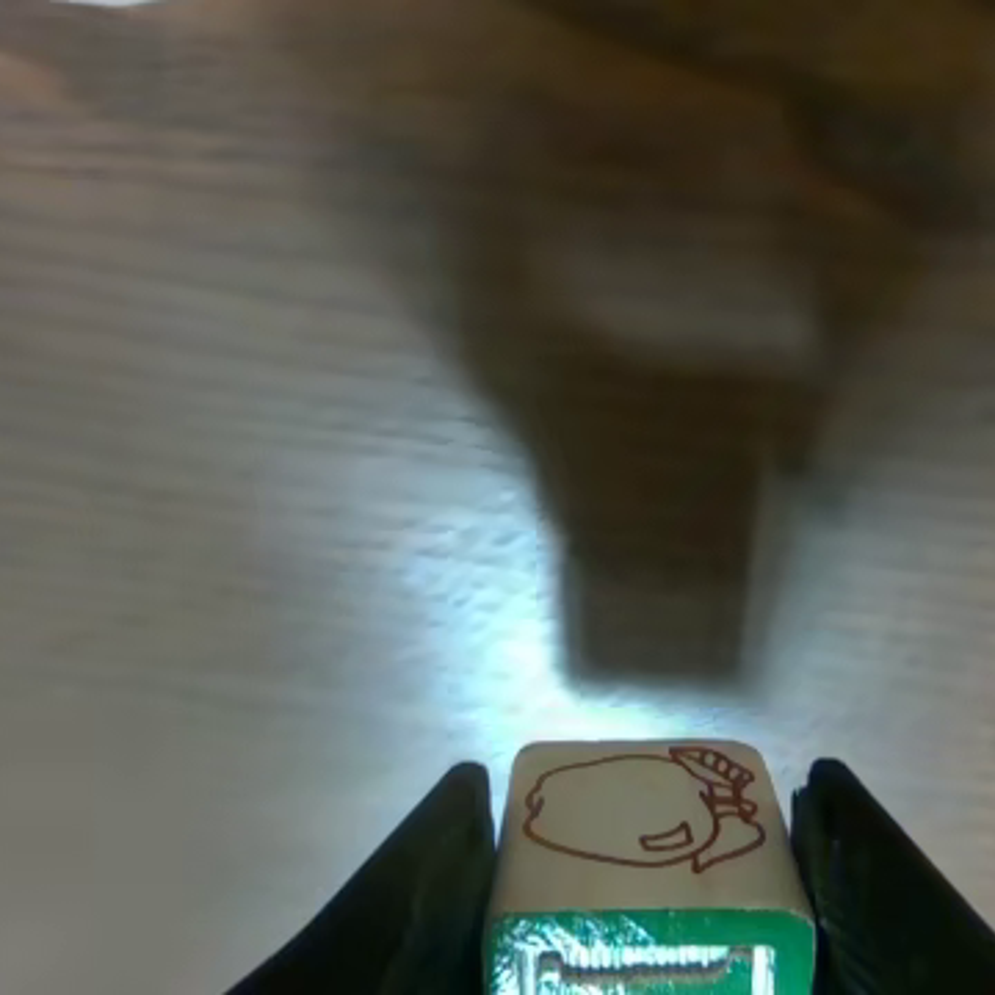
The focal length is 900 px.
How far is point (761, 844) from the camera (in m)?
0.081
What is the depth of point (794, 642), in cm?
12.6
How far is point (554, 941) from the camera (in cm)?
7.5
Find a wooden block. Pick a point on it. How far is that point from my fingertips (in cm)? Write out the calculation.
Where the fingertips would meet: at (622, 816), depth ≈ 9.5 cm
Wooden block: at (645, 902), depth ≈ 7.5 cm
Ahead = object depth - fingertip depth = 7.5 - 9.5 = -2.0 cm
Right of the fingertips ≈ 0.2 cm
Down from the fingertips ≈ 0.0 cm
Straight-line distance = √(ahead² + right² + down²) = √((-2.0)² + 0.2² + 0.0²) = 2.0 cm
